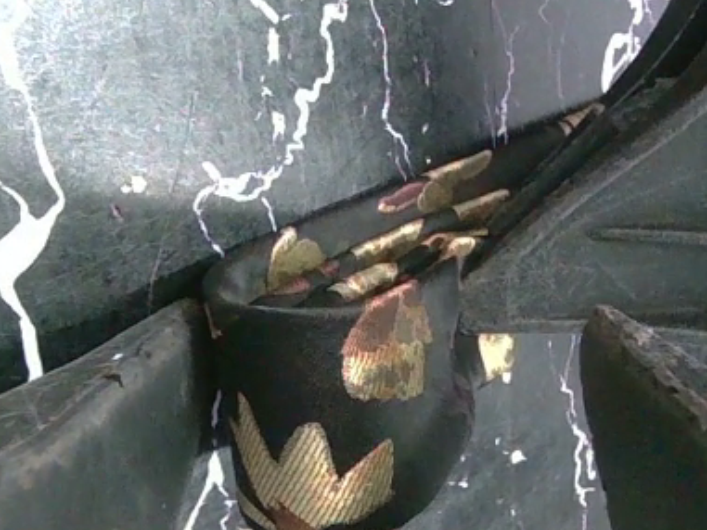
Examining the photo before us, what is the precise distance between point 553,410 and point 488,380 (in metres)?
0.049

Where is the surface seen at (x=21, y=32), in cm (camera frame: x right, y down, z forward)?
(-5.0, -3.5, 12.3)

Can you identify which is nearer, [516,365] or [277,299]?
[277,299]

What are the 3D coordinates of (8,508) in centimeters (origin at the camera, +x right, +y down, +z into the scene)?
(-3.3, 2.3, 8.0)

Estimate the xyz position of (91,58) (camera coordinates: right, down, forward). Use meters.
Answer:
(-0.042, -0.034, 0.131)

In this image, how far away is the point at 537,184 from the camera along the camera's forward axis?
179 millimetres

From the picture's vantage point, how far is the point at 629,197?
0.518 ft

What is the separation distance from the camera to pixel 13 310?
0.429ft

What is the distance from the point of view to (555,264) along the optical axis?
0.160m

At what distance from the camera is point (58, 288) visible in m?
0.135

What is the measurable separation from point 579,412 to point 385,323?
15.7 centimetres

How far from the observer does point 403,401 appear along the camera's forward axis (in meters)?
0.132

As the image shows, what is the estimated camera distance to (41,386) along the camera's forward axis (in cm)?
10.4

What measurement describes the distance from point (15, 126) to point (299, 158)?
56mm

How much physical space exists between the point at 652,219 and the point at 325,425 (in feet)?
0.263

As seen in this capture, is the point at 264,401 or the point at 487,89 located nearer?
the point at 264,401

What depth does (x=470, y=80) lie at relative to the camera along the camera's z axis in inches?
7.71

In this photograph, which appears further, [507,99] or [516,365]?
[516,365]

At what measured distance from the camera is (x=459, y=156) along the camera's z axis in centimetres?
19.8

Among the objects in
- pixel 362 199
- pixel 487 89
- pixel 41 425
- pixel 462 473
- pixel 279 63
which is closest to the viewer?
pixel 41 425

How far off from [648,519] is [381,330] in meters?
0.048

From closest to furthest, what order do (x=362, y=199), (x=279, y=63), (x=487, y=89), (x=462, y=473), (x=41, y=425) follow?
(x=41, y=425) → (x=279, y=63) → (x=362, y=199) → (x=487, y=89) → (x=462, y=473)
